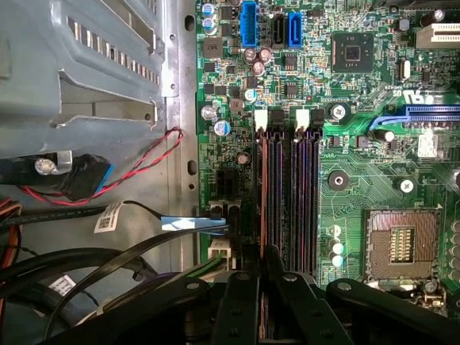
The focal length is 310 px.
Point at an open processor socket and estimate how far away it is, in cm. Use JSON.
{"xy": [403, 238], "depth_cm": 18.3}
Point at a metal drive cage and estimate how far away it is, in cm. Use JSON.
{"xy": [79, 59], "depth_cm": 8.3}
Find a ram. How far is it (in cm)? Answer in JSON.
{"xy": [262, 194], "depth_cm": 16.8}
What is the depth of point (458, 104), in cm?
17.5
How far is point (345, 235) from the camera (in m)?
0.183
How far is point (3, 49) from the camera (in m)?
0.054
